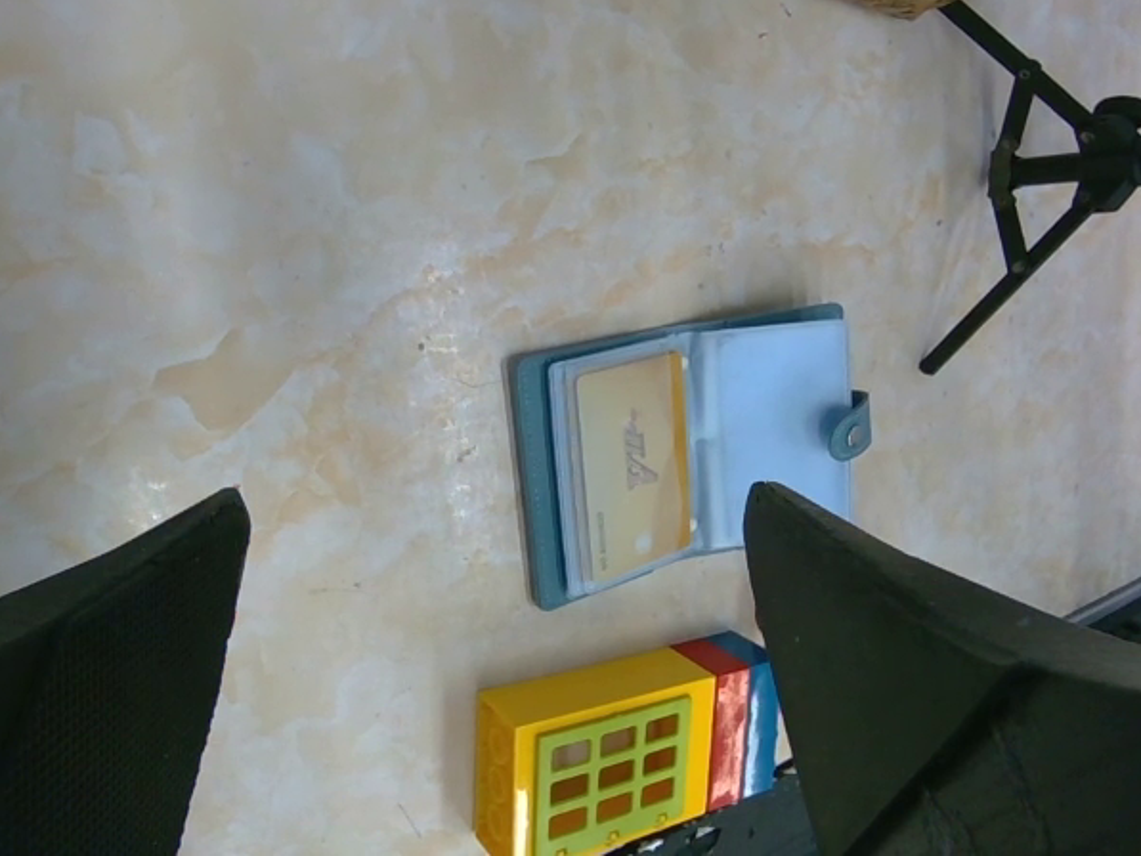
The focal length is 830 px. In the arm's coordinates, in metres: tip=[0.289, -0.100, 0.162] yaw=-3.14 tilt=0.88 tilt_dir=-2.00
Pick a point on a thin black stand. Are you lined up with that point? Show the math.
Thin black stand: at (1120, 159)
Where the gripper would land if lowered vertically: (301, 416)
Gap right in the image ≈ 0.349 m
Gap up in the image ≈ 0.105 m
Image right, in the arm's axes = (cos(yaw), sin(yaw)) = (cos(-3.14), sin(-3.14)) = (-1.000, -0.002)
Image up, in the arm's axes = (-sin(yaw), cos(yaw)) = (0.002, -1.000)
Move = gap right * image right + gap up * image up = 0.349 * (-1.000, -0.002) + 0.105 * (0.002, -1.000) = (-0.349, -0.106) m
New position = tip + move = (0.289, -0.100) + (-0.349, -0.106) = (-0.060, -0.206) m
Length of the move = sqrt((-0.349)^2 + (-0.106)^2) = 0.365 m
Lined up (within 0.02 m)? 0.365 >= 0.02, so no
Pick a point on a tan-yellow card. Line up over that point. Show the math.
Tan-yellow card: at (631, 396)
Where the gripper would land if lowered vertically: (301, 416)
Gap right in the image ≈ 0.129 m
Gap up in the image ≈ 0.003 m
Image right, in the arm's axes = (cos(yaw), sin(yaw)) = (cos(-3.14), sin(-3.14)) = (-1.000, -0.002)
Image up, in the arm's axes = (-sin(yaw), cos(yaw)) = (0.002, -1.000)
Move = gap right * image right + gap up * image up = 0.129 * (-1.000, -0.002) + 0.003 * (0.002, -1.000) = (-0.129, -0.003) m
New position = tip + move = (0.289, -0.100) + (-0.129, -0.003) = (0.160, -0.103) m
Length of the move = sqrt((-0.129)^2 + (-0.003)^2) = 0.129 m
Lined up to begin with (within 0.02 m)? 0.129 >= 0.02, so no
